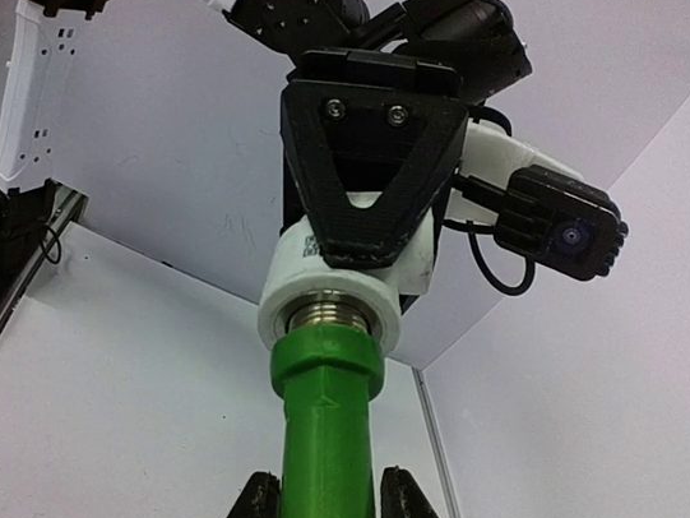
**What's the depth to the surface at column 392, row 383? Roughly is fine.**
around 81 centimeters

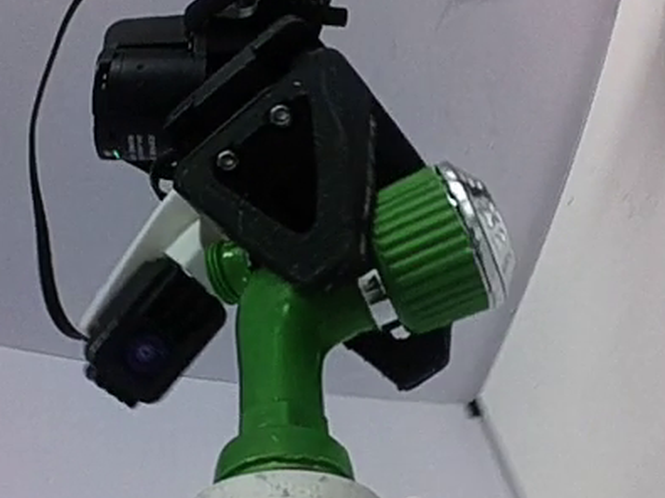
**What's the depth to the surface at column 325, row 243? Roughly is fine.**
around 13 centimeters

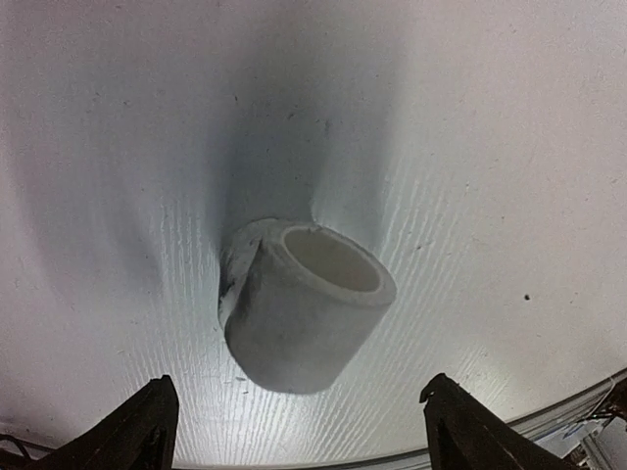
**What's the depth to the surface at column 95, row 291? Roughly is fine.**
around 12 centimeters

